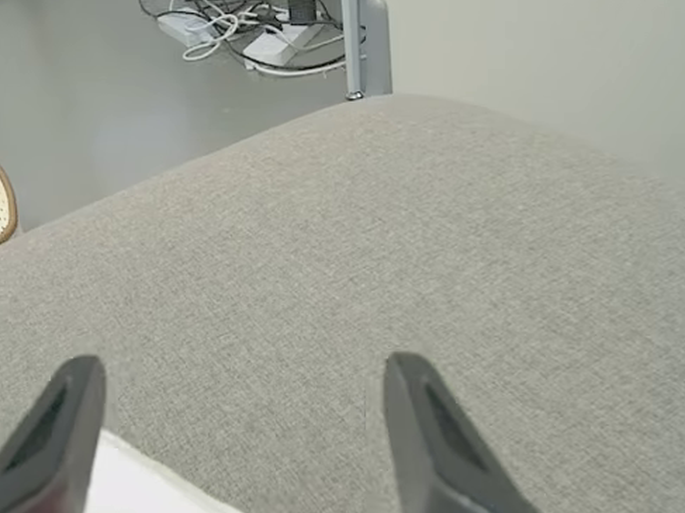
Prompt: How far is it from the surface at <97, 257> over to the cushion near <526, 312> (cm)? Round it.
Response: The distance is about 22 centimeters.

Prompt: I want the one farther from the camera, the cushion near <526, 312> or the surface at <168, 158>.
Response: the surface at <168, 158>

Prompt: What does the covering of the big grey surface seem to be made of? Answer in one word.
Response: Fabric

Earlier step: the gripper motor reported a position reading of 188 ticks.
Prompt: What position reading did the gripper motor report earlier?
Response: 188 ticks

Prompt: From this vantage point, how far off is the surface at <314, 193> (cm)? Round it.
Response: I'd say 40 centimeters.

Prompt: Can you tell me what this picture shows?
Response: A gripper's two dark fingers are over a grey upholstered surface with a white item at the bottom edge, and tangled cables lie on the floor beyond.

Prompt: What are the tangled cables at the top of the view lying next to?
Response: The tangled cables are next to a metal leg, with white boxes among them on the floor.

